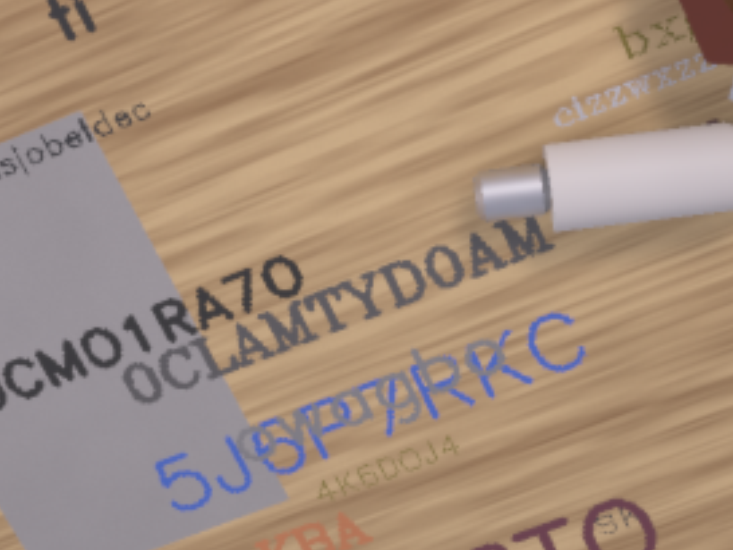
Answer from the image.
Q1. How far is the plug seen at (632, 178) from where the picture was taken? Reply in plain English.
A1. It's 37.6 cm away.

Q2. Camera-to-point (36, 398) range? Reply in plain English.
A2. 41.6 cm from the camera.

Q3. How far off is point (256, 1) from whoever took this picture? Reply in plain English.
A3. The depth is 37.6 cm.

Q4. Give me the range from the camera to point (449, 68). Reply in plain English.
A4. Roughly 38.3 cm.

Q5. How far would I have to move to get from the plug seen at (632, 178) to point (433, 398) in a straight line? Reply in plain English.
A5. 6.8 cm

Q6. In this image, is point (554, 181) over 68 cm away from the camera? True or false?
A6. False

